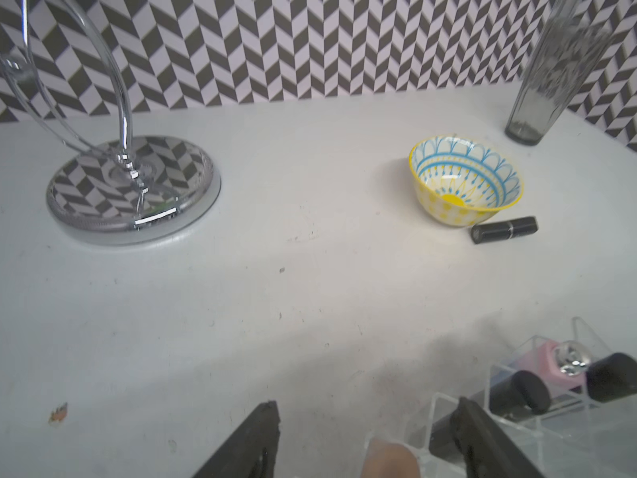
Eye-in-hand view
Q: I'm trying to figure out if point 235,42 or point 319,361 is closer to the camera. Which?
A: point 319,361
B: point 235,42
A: A
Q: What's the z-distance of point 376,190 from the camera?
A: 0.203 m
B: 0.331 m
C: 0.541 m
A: B
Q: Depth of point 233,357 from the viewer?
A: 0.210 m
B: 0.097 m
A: A
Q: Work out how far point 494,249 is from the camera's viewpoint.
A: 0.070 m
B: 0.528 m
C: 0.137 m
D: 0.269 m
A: D
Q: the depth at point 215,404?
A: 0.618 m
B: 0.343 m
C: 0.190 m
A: C
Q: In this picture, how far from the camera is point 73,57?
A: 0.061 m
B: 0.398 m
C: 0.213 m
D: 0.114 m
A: B
